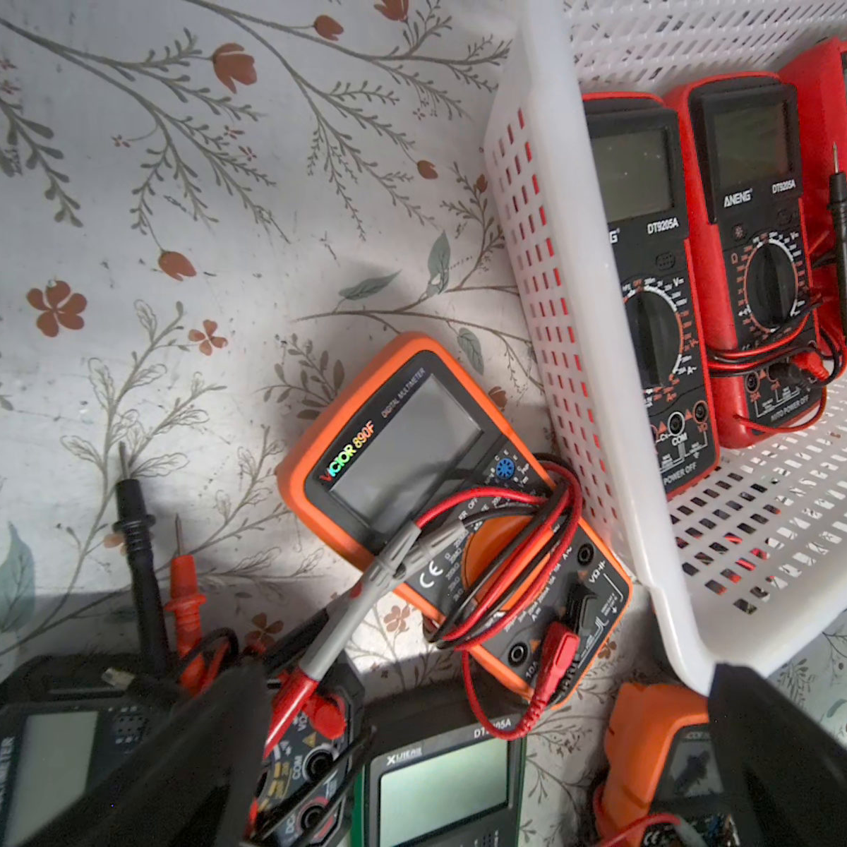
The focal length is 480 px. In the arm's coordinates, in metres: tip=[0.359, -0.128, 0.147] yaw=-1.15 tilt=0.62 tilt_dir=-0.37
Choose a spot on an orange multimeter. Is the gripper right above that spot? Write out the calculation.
Orange multimeter: pixel (413, 439)
Spot straight below the gripper: (380, 569)
Offset right in the picture ≈ 0.016 m
Offset up in the picture ≈ 0.041 m
Picture right, in the arm's axes = (cos(yaw), sin(yaw)) = (cos(-1.15), sin(-1.15)) = (0.408, -0.913)
Picture up, in the arm's axes = (-sin(yaw), cos(yaw)) = (0.913, 0.408)
Move = offset right × picture right + offset up × picture up = 0.016 × (0.408, -0.913) + 0.041 × (0.913, 0.408) = (0.044, 0.002) m
New position = tip + move = (0.359, -0.128) + (0.044, 0.002) = (0.403, -0.126) m
Length of the move = √(0.044² + 0.002²) = 0.044 m
Lined up (within 0.02 m)? 0.044 ≥ 0.02, so no
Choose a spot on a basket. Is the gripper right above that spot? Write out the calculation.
Basket: pixel (761, 551)
Spot straight below the gripper: (380, 569)
Offset right in the picture ≈ 0.175 m
Offset up in the picture ≈ -0.014 m (measured parallel to the ground, though from here the point appears above the landing spot)
Picture right, in the arm's axes = (cos(yaw), sin(yaw)) = (cos(-1.15), sin(-1.15)) = (0.408, -0.913)
Picture up, in the arm's axes = (-sin(yaw), cos(yaw)) = (0.913, 0.408)
Move = offset right × picture right + offset up × picture up = 0.175 × (0.408, -0.913) + (-0.014) × (0.913, 0.408) = (0.059, -0.165) m
New position = tip + move = (0.359, -0.128) + (0.059, -0.165) = (0.418, -0.293) m
Length of the move = √(0.059² + (-0.165)²) = 0.175 m
Lined up (within 0.02 m)? 0.175 ≥ 0.02, so no
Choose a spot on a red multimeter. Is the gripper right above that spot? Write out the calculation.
Red multimeter: pixel (738, 113)
Spot straight below the gripper: (380, 569)
Offset right in the picture ≈ 0.190 m
Offset up in the picture ≈ 0.192 m
Picture right, in the arm's axes = (cos(yaw), sin(yaw)) = (cos(-1.15), sin(-1.15)) = (0.408, -0.913)
Picture up, in the arm's axes = (-sin(yaw), cos(yaw)) = (0.913, 0.408)
Move = offset right × picture right + offset up × picture up = 0.190 × (0.408, -0.913) + 0.192 × (0.913, 0.408) = (0.253, -0.095) m
New position = tip + move = (0.359, -0.128) + (0.253, -0.095) = (0.612, -0.223) m
Length of the move = √(0.253² + (-0.095)²) = 0.270 m
Lined up (within 0.02 m)? 0.270 ≥ 0.02, so no
